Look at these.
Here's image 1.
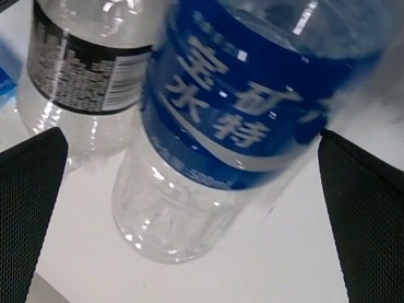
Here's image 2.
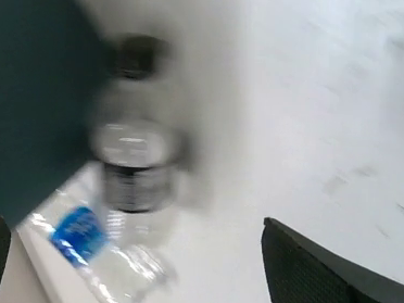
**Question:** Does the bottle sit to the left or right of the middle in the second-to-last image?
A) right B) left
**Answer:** A

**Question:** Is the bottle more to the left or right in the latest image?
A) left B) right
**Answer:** A

